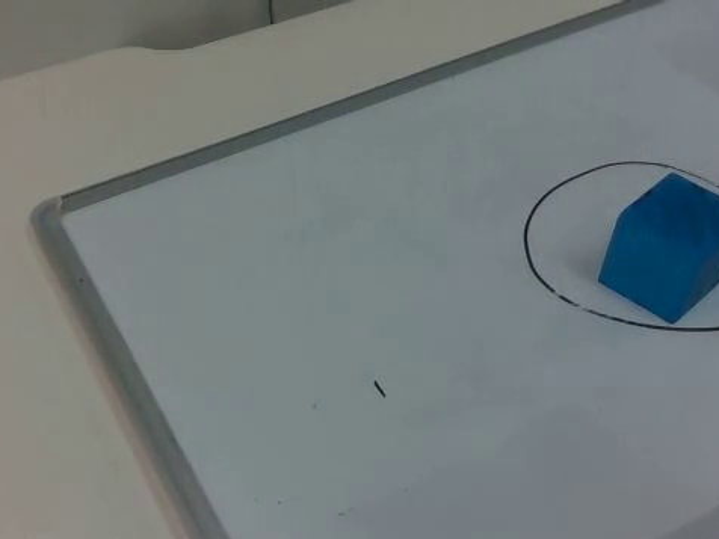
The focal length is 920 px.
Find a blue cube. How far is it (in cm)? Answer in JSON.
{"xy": [675, 237], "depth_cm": 47.7}
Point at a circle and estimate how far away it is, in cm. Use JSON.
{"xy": [571, 219], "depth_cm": 56.5}
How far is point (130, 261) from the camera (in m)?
0.561
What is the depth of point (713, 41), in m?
0.685
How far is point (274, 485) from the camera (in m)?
0.453
